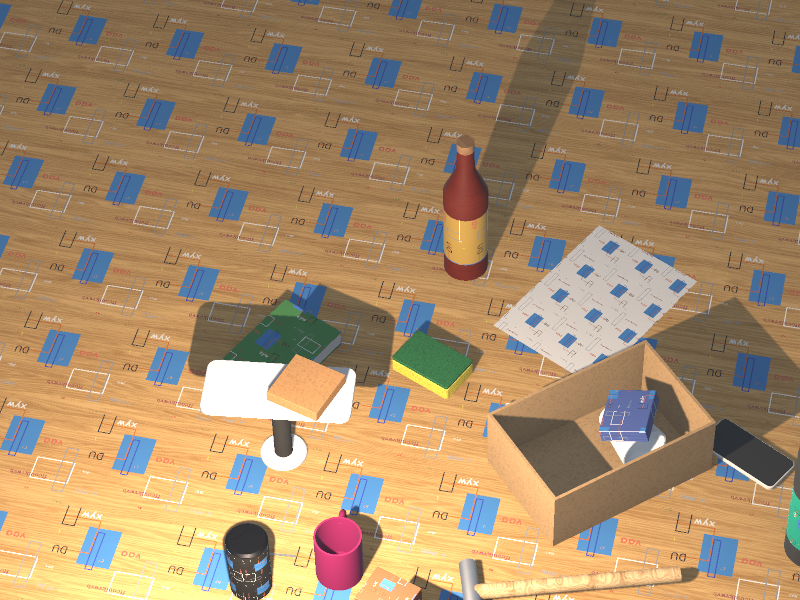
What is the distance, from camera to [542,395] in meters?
4.124

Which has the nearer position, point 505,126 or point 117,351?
point 117,351

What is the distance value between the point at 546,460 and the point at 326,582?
1.401 feet

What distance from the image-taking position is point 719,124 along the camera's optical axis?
4673 millimetres

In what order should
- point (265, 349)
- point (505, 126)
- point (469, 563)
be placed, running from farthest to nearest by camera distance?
1. point (505, 126)
2. point (265, 349)
3. point (469, 563)

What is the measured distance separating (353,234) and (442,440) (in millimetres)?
485

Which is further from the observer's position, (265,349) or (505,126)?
(505,126)

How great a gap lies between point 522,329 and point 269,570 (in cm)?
66.9

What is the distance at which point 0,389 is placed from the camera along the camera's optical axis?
169.15 inches

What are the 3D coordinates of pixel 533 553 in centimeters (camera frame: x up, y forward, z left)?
(-39.9, 405.3, -21.0)

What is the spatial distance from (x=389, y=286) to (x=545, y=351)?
0.303 meters

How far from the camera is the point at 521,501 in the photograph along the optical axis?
4.109m

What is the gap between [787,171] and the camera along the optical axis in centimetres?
459.1

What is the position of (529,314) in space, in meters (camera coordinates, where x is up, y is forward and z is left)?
(-0.025, 4.381, -0.220)

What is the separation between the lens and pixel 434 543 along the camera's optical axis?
4.070m

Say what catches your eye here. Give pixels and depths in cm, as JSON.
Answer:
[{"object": "phone", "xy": [750, 455], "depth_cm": 416.2}, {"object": "sponge", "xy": [432, 364], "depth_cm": 427.0}]

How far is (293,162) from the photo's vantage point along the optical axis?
463.2cm

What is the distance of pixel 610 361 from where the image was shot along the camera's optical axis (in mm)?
4161
